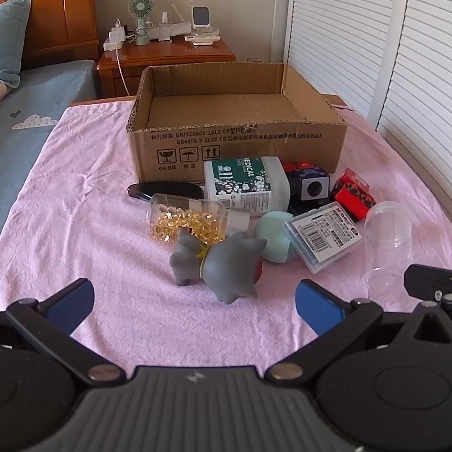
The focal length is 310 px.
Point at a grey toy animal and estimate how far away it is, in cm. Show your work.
Position in the image: (230, 265)
Endpoints: (170, 256), (260, 272)
Size in pixels = sqrt((260 - 170)**2 + (272 - 256)**2) = 91 px
Real size ~ 7.3 cm
Distance = focal length * real size / size in pixels = 310 * 7.3 / 91 = 24.9 cm
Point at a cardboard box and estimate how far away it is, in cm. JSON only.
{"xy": [193, 113], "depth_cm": 47.8}
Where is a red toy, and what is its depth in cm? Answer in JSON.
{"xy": [349, 190], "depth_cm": 30.4}
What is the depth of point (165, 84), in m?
0.52
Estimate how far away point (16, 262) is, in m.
0.28
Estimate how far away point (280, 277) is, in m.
0.27
